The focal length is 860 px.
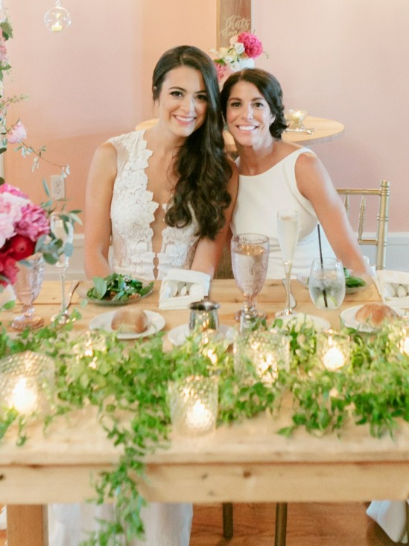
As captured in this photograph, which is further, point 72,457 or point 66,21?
point 66,21

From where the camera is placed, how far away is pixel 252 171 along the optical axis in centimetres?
270

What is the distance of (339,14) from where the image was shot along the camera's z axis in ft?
14.6

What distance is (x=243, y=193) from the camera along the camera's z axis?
271 centimetres

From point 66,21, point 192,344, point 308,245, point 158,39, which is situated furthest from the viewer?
point 158,39

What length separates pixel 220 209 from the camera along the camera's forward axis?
2.62 meters

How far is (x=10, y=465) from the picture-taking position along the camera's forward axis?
4.26 ft

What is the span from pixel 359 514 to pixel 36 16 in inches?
124

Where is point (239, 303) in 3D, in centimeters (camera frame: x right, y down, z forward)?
(8, 7, 197)

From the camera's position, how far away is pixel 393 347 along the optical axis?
1.52 meters

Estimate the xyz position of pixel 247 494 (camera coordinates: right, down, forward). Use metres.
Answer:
(0.07, 0.33, 1.31)

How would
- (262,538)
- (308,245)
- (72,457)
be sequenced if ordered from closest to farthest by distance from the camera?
(72,457) < (262,538) < (308,245)

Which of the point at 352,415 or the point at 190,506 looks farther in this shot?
the point at 190,506

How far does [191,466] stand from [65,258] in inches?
20.4

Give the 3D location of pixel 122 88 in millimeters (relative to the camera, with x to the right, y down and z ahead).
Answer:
(-439, -986, 4554)

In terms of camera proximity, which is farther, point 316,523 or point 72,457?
point 316,523

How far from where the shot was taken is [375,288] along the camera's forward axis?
2.04 metres

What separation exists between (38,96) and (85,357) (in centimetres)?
333

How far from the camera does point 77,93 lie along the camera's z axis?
15.0 feet

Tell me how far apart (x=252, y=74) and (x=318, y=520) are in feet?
4.21

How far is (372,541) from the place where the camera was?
2.28m

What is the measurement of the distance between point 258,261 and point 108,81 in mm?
3074

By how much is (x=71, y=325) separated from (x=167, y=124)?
112cm
